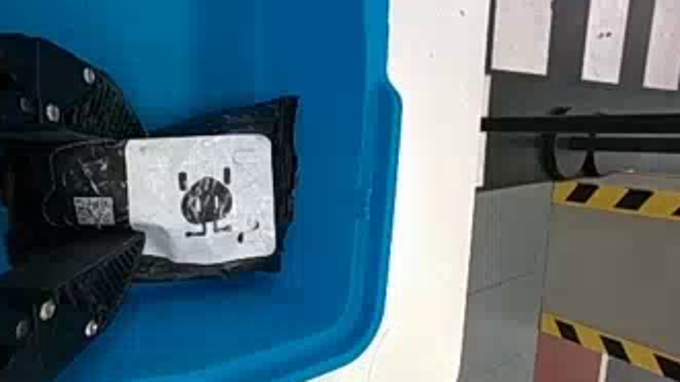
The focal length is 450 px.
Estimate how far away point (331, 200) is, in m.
0.21
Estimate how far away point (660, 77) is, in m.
2.26
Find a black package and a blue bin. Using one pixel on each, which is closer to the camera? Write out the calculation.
Black package: at (177, 185), depth: about 18.0 cm
Blue bin: at (214, 35), depth: about 22.3 cm
Compare the depths: 18.0 < 22.3
Closer: black package
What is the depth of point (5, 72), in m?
0.12
